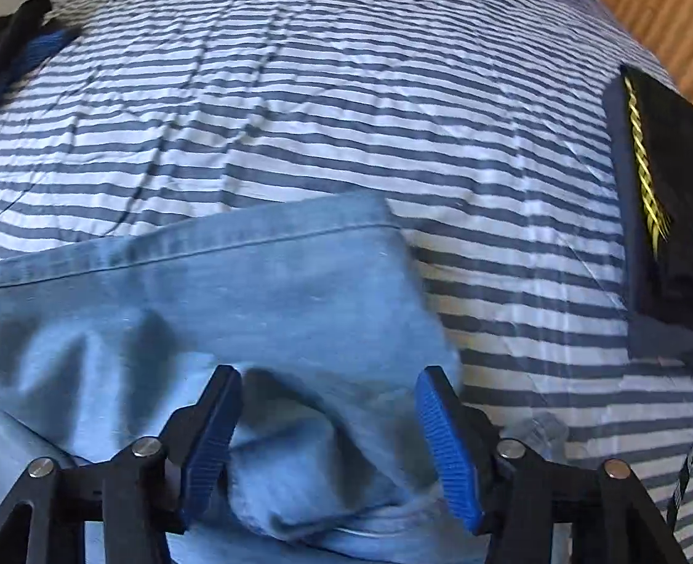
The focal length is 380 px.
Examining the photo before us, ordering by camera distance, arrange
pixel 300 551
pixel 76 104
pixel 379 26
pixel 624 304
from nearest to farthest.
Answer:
1. pixel 300 551
2. pixel 624 304
3. pixel 76 104
4. pixel 379 26

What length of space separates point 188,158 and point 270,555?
0.258m

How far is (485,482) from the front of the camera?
0.212ft

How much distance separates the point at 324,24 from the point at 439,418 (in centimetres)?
40.1

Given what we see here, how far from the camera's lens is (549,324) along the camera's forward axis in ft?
0.726

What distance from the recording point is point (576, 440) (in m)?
0.192

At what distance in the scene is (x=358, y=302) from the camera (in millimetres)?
174

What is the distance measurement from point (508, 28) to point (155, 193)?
1.491 ft

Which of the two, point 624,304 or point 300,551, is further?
point 624,304

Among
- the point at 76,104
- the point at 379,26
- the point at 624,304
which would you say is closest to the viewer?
the point at 624,304

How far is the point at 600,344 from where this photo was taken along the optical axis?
0.218 m

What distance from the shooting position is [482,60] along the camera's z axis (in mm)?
333

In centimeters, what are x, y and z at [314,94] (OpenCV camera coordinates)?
(-2.6, -15.5, 28.9)

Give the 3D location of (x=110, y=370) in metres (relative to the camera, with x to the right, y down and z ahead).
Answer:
(-0.110, 0.042, 0.151)

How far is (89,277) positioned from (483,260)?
9.29 inches

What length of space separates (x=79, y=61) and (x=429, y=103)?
1.346ft

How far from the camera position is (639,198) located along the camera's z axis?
207 mm

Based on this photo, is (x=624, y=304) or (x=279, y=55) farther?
(x=279, y=55)

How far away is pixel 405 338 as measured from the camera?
0.170 meters

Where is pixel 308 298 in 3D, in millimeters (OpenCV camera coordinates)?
(-17, 8, 174)

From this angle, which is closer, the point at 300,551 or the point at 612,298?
the point at 300,551

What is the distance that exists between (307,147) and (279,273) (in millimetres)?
131

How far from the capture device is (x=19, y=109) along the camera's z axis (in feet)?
0.942
